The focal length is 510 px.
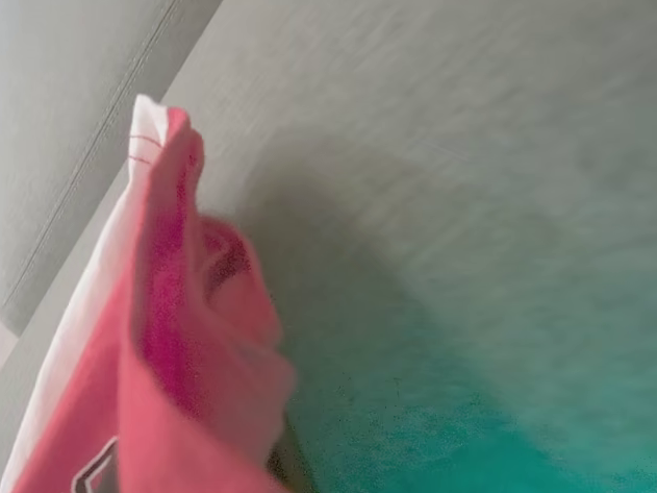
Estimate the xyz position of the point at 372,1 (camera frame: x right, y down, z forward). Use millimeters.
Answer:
(10, -64, 146)

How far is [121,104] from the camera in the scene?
0.406 m

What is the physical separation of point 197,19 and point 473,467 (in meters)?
0.383

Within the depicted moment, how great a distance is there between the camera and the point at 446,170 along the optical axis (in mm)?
113

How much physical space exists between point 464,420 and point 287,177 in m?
0.079

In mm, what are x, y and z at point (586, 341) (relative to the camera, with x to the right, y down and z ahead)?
(38, 15, 87)

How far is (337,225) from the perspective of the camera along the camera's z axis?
12.7 centimetres

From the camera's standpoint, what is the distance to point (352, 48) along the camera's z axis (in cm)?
14.5

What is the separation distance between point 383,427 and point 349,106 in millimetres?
79

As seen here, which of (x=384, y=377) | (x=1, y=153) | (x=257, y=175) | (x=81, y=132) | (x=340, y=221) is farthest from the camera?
(x=1, y=153)

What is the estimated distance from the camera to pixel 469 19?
0.122m

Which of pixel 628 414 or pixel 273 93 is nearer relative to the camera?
pixel 628 414

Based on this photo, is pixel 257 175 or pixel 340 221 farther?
pixel 257 175

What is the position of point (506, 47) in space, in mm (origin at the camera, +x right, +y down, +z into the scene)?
(33, -38, 113)

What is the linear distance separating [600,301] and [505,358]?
1.6 centimetres

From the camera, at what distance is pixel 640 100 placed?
0.094 meters

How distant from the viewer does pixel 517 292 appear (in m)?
0.096

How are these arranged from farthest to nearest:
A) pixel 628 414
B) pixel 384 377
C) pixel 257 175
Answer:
pixel 257 175, pixel 384 377, pixel 628 414

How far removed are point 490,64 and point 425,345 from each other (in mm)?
57

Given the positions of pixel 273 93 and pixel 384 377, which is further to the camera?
pixel 273 93

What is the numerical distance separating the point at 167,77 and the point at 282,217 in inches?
12.43

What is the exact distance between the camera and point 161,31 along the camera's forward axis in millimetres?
389

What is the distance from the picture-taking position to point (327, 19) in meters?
0.158
